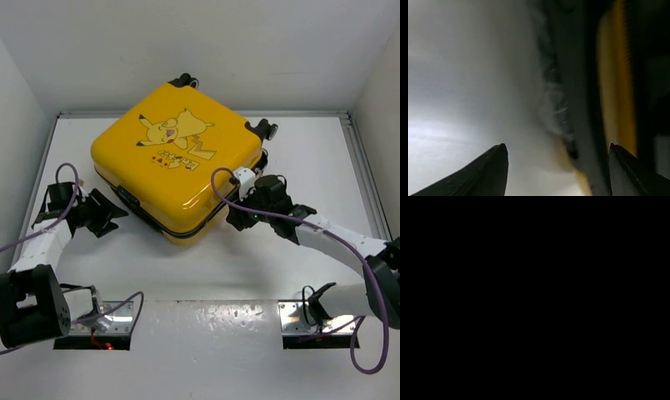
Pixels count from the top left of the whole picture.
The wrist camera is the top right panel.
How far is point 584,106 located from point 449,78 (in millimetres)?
86

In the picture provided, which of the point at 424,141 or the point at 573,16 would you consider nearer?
the point at 573,16

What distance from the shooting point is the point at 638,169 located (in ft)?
0.336

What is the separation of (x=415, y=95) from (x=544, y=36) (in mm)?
90

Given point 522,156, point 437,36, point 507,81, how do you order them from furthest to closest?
point 522,156 → point 507,81 → point 437,36

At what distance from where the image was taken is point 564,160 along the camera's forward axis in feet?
1.027

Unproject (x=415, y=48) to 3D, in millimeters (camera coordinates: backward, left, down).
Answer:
(-179, 67, -27)

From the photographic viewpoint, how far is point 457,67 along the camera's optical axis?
199mm

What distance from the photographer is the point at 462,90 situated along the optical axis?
20.7cm

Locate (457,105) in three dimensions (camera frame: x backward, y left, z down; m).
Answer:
(-0.209, 0.053, 0.005)

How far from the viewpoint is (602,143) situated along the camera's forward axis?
0.186 meters

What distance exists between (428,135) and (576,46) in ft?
0.363

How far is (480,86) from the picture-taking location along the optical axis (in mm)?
215

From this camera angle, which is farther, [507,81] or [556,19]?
[507,81]

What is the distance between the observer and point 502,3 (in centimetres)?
20.4

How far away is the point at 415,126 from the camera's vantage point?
0.639ft

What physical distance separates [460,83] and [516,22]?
0.056 metres
